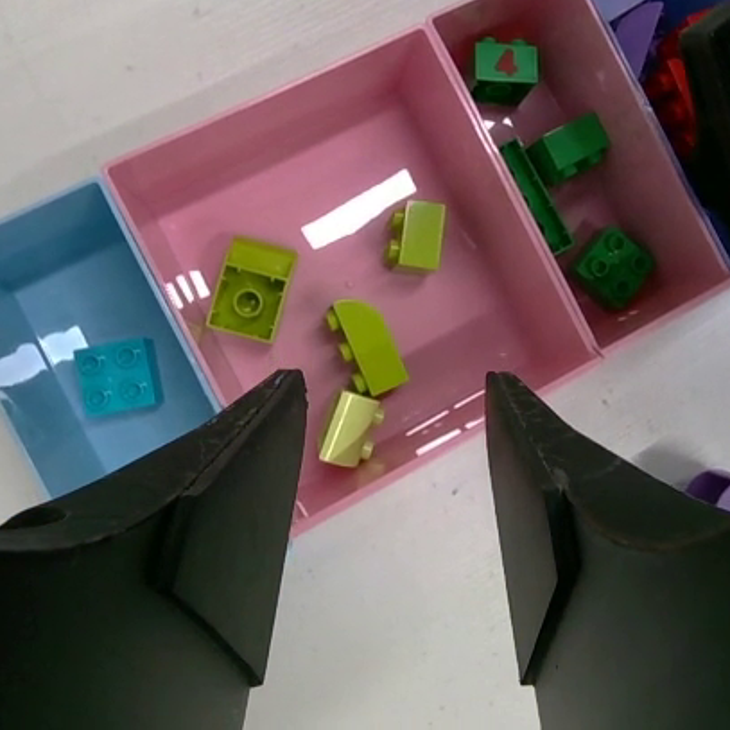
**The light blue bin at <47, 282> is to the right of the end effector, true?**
No

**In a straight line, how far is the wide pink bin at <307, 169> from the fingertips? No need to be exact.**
About 23 cm

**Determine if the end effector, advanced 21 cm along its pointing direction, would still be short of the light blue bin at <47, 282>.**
No

